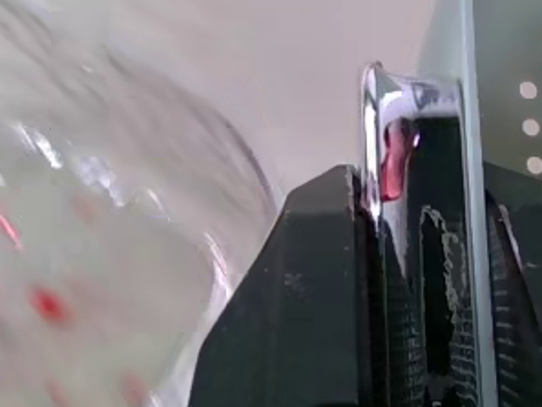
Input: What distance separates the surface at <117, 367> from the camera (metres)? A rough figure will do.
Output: 0.23 metres
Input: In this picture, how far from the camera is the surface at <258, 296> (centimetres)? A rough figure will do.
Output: 7 centimetres
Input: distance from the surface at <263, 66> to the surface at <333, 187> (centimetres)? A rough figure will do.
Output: 18 centimetres
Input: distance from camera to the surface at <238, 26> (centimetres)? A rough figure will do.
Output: 26 centimetres
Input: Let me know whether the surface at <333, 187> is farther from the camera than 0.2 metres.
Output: no
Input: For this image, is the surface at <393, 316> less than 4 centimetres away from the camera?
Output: no
